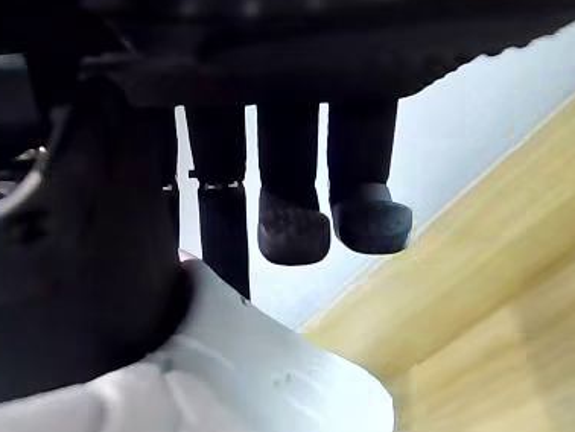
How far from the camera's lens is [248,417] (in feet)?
0.232

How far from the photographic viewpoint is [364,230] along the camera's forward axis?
12.2cm

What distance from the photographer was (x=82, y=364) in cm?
6.4

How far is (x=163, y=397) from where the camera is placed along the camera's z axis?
6.4 cm

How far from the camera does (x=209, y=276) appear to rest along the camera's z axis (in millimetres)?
86

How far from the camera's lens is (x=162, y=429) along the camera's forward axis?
0.061m

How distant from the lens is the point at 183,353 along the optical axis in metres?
0.072

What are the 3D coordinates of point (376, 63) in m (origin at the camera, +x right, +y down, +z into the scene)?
(0.012, -0.021, 0.064)

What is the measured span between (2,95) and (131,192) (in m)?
0.020

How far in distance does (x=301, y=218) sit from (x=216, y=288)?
0.139 feet

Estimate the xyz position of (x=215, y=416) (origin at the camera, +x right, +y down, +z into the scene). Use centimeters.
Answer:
(-1.1, 3.0, 6.7)

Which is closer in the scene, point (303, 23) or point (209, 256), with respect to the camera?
point (303, 23)

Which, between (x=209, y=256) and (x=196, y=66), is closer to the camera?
(x=196, y=66)

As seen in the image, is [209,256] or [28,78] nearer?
[28,78]

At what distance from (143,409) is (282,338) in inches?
1.28

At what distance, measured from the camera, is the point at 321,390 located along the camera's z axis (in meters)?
0.086

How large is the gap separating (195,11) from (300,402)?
0.064 meters

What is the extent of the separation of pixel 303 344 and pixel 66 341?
0.047 m

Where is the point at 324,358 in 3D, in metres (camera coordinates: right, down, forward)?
(0.008, 0.029, 0.094)

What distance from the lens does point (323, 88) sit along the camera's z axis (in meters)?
0.070
